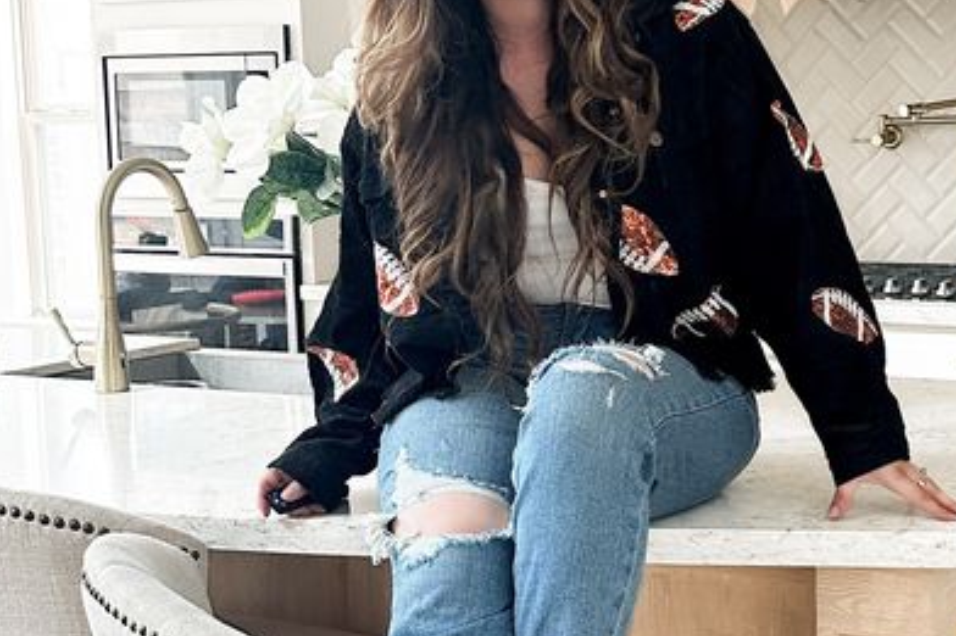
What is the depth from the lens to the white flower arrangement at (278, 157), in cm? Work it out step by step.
Edges: (267, 69), (267, 234)
Physical span across the view ≈ 22.3 cm
Span in pixels = 234 − 69 = 165 px
Focal length ≈ 1720 px
Distance = focal length × physical span ÷ span in pixels = 1720 × 22.3 ÷ 165 = 232.5 cm
